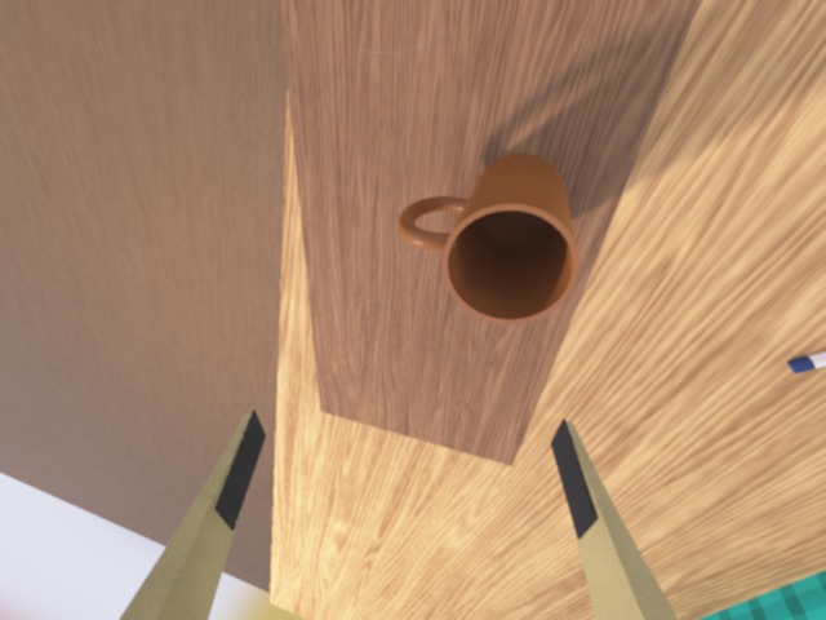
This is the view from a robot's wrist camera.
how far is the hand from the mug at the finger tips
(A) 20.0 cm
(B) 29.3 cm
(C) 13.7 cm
A
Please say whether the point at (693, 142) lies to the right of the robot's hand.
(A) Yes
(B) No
A
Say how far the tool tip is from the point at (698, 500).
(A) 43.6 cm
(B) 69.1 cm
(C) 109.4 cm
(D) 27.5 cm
A
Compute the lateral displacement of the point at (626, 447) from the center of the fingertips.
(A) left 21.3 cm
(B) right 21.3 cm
B
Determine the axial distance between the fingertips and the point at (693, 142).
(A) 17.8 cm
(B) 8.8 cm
A
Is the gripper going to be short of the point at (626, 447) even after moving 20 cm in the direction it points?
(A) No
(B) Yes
A
